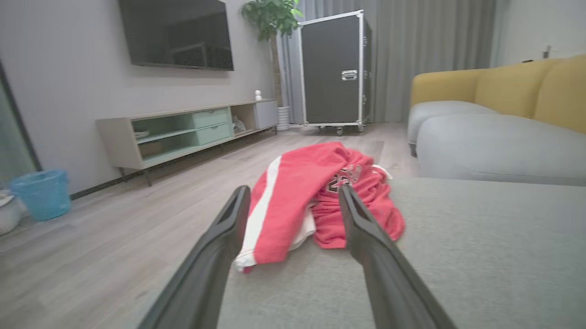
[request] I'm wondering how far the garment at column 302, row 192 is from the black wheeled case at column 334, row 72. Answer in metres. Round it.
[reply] 2.6m.
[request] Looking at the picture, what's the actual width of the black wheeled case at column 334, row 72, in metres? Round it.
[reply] 0.7m.
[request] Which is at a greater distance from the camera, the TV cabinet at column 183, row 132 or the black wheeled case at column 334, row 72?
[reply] The black wheeled case.
